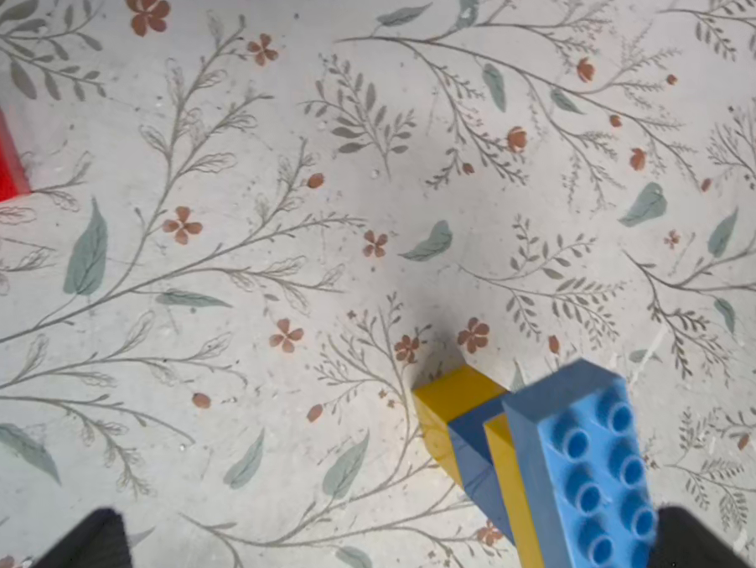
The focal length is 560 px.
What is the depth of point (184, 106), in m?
0.23
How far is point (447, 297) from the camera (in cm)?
27.3
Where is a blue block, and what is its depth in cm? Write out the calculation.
Location: (572, 420)
Endpoints: (529, 506), (646, 477)
Apparent size = sqrt((646 - 529)^2 + (506 - 477)^2) = 121 px
Actual size ≈ 3.5 cm
Distance from the camera = focal length * actual size / apparent size = 560 * 3.5 / 121 = 16.2 cm
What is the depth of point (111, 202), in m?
0.22
